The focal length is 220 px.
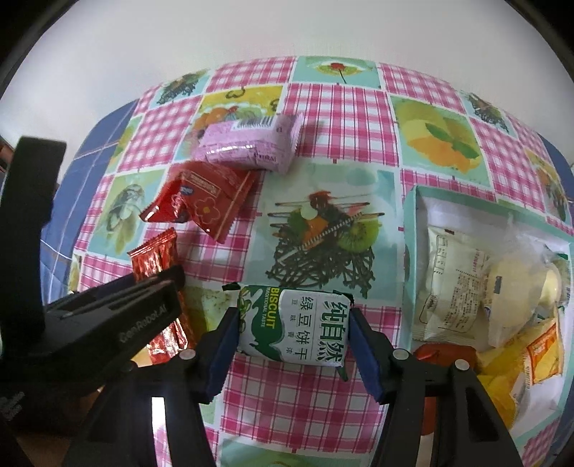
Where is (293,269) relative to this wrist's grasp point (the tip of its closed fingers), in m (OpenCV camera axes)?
(0.001, -0.024, 0.035)

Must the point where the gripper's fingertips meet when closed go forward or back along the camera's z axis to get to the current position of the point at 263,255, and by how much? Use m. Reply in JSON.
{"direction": "forward", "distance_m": 0.041}

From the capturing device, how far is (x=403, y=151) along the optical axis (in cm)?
17.7

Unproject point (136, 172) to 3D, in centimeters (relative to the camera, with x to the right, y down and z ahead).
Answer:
(-20.5, -10.7, 22.6)

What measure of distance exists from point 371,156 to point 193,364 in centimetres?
20.6

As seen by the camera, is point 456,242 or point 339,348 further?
point 456,242

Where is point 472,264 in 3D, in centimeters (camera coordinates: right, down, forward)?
(13.5, 0.9, 12.3)

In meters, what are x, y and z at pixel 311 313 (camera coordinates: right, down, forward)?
(0.010, 0.030, 0.107)

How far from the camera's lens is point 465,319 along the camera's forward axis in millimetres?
115

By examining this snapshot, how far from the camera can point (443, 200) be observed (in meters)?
0.14

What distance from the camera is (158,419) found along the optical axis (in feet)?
0.44

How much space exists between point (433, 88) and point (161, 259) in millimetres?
387

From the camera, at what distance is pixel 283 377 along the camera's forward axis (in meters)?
0.14

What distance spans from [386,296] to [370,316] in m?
0.02

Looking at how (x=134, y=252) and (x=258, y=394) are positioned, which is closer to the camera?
(x=258, y=394)

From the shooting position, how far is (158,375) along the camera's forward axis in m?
0.06

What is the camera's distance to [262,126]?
0.538ft

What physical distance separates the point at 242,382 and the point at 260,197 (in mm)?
151

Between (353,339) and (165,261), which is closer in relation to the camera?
(353,339)

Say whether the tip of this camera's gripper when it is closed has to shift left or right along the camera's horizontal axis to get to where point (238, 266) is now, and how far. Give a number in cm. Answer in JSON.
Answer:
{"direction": "left", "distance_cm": 4.2}

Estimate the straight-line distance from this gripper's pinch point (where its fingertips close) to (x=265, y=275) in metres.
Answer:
0.05

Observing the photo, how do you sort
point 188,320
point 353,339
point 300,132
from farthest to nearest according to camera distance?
point 300,132, point 188,320, point 353,339

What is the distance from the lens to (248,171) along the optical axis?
182 millimetres

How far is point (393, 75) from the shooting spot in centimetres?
20.5

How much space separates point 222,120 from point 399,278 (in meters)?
0.25

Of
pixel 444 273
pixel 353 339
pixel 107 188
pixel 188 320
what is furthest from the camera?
pixel 107 188

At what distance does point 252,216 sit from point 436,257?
0.15 meters
